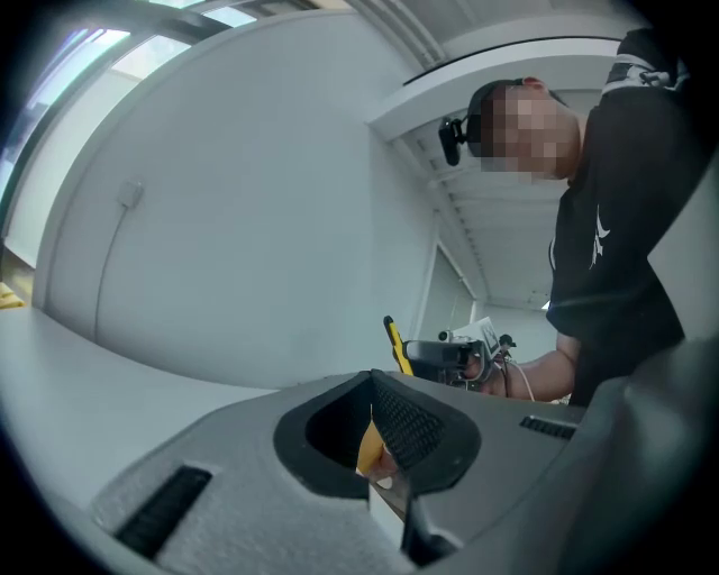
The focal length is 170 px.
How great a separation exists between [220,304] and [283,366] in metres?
0.417

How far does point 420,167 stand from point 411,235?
61.0cm

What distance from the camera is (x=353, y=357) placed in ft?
3.511

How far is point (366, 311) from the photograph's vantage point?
111.7cm

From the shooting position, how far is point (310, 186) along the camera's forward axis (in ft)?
2.503

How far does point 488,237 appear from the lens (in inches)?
79.44

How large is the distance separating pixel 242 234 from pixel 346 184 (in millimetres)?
641

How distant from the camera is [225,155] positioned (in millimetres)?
470

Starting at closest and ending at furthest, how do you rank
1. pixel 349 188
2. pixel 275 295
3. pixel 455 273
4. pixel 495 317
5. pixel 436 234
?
1. pixel 275 295
2. pixel 349 188
3. pixel 436 234
4. pixel 455 273
5. pixel 495 317

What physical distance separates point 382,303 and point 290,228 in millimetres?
791

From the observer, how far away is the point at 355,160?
0.917m

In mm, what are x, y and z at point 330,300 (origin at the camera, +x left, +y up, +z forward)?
(161, -64, 921)

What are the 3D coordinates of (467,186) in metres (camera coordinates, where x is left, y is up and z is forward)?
(-1.135, 1.077, 1.449)

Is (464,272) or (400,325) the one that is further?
(464,272)

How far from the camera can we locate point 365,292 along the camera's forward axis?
43.02 inches

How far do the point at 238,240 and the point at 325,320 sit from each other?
57.4cm

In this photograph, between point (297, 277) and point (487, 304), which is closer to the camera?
point (297, 277)

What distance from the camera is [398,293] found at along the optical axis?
133.1cm

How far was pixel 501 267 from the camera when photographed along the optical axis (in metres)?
2.503

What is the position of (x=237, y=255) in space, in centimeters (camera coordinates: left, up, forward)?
(49.3, 13.5, 58.9)

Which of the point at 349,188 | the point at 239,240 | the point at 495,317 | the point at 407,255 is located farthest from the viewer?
the point at 495,317

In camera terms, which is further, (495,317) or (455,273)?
(495,317)

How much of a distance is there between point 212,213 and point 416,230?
4.718 ft
